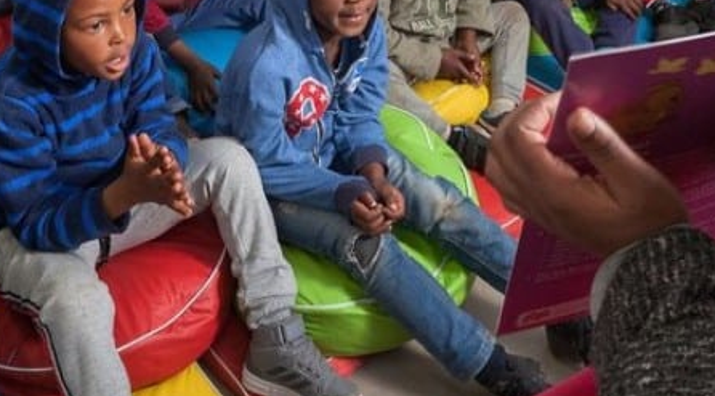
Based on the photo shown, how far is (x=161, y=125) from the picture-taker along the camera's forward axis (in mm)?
1903

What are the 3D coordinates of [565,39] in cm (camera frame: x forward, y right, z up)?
(293, 62, 48)

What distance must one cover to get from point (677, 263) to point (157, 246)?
56.6 inches

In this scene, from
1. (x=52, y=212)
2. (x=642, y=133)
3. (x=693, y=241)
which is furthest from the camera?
(x=52, y=212)

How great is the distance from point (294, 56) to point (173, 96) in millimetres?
564

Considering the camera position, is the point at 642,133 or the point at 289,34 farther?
the point at 289,34

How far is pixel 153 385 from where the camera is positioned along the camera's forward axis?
6.12 ft

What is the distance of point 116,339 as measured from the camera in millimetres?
1758

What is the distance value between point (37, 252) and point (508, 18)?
1.64m

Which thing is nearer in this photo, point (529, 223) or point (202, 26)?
point (529, 223)

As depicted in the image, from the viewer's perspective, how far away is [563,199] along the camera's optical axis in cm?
74

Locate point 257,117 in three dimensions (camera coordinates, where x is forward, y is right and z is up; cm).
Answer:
(198, -20, 16)

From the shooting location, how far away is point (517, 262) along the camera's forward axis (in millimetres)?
909

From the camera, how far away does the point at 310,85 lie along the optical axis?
2.06m

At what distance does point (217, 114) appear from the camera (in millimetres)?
2135

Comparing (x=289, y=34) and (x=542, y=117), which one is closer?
(x=542, y=117)

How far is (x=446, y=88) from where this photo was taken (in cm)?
272

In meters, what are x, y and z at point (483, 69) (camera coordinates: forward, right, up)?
(2.81, 0.36, 0.37)

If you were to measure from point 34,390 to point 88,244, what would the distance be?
0.27 metres

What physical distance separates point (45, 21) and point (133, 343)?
1.94 feet

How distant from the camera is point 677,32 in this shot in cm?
309

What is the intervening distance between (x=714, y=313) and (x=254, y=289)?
1340 millimetres

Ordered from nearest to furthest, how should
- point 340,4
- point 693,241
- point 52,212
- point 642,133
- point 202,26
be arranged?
point 693,241
point 642,133
point 52,212
point 340,4
point 202,26
